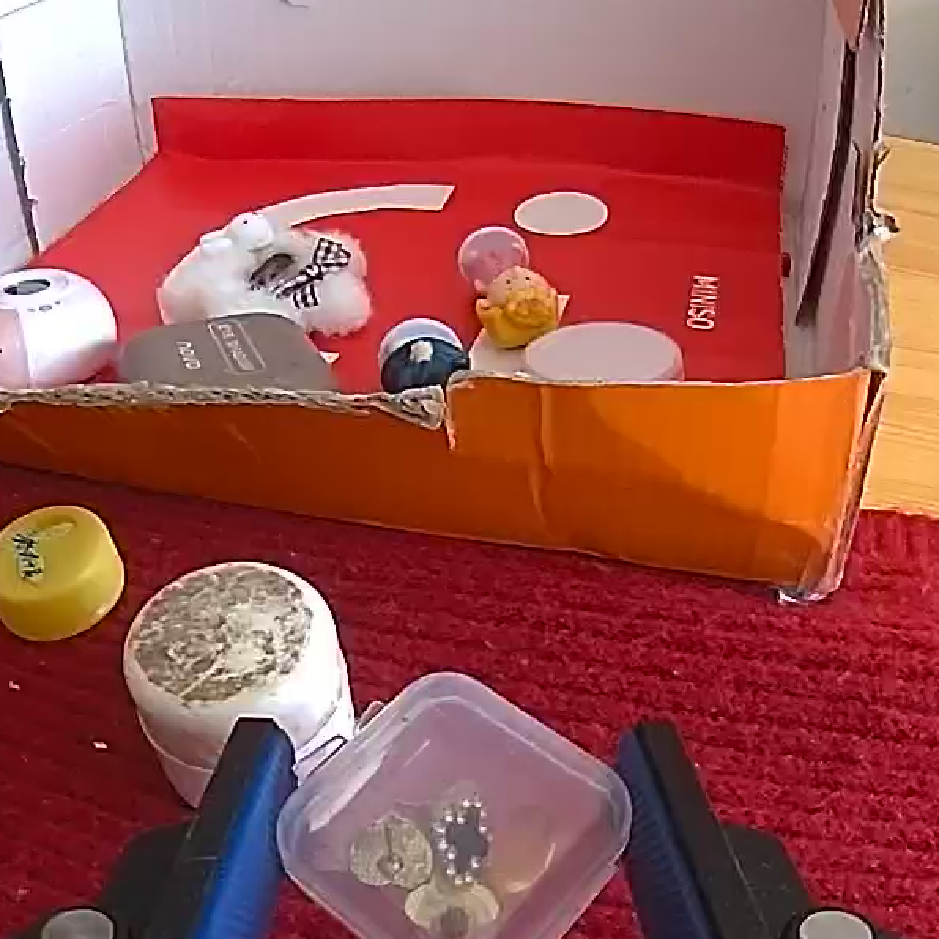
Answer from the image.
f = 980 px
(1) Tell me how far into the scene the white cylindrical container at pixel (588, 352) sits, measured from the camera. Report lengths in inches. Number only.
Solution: 8.9
